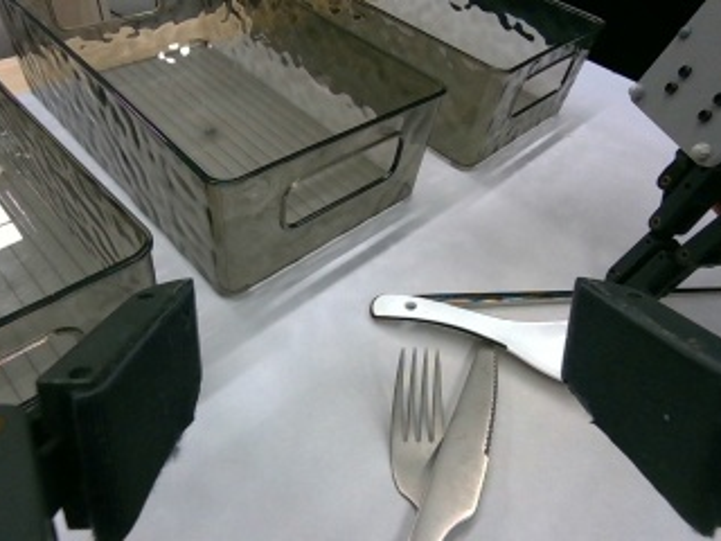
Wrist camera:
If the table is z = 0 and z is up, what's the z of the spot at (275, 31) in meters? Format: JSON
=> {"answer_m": 0.047}
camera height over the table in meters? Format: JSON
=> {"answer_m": 0.204}
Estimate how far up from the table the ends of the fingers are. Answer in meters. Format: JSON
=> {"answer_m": 0.116}
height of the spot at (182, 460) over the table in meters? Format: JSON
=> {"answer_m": 0.000}
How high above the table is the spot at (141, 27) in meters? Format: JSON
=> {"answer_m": 0.023}
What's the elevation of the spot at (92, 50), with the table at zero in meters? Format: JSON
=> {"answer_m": 0.015}
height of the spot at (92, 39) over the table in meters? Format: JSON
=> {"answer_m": 0.022}
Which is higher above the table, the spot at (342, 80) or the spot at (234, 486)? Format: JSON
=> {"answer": "spot at (342, 80)"}
